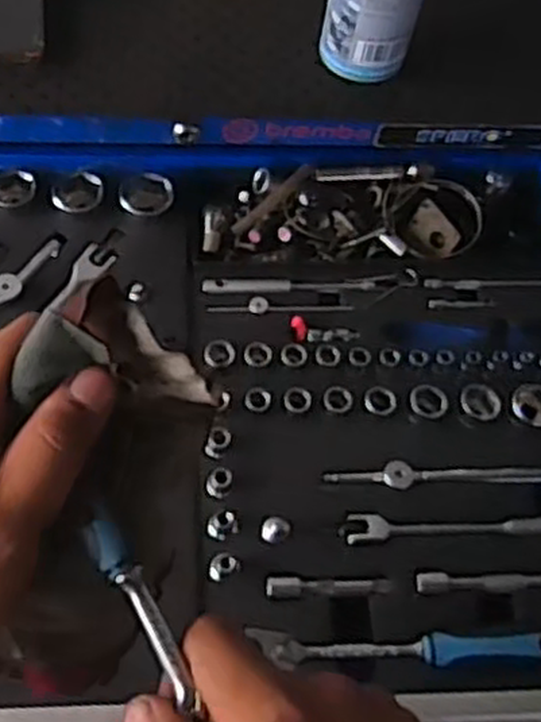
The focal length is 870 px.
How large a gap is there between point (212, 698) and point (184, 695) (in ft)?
0.046

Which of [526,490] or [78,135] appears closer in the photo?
[526,490]

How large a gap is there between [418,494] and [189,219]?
0.824 feet

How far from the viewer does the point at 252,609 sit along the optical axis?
524 millimetres

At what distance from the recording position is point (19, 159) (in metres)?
0.641

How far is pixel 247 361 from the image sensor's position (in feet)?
1.943

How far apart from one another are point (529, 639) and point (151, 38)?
468mm

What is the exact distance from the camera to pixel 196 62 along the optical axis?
2.010 feet

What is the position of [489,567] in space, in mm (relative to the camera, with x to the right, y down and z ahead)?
(129, 121, 558)

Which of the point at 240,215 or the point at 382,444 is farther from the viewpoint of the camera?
the point at 240,215

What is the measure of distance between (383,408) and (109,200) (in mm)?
249

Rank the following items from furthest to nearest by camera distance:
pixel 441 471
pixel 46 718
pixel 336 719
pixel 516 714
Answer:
1. pixel 441 471
2. pixel 516 714
3. pixel 46 718
4. pixel 336 719

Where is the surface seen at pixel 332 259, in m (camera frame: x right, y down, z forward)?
(0.047, -0.077, 0.656)

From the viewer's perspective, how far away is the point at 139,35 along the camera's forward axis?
0.623m

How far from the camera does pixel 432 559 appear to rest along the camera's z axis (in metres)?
0.556

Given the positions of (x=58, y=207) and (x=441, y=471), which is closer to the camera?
(x=441, y=471)

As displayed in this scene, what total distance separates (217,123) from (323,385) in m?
0.201

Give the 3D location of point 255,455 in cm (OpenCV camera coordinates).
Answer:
(-1.0, 5.8, 56.1)

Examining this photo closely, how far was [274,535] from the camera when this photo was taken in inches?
21.38

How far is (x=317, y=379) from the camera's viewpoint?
0.592m

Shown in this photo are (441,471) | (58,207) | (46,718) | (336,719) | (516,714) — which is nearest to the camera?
(336,719)

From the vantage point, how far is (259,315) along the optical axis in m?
0.621

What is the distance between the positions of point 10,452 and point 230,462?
0.265m
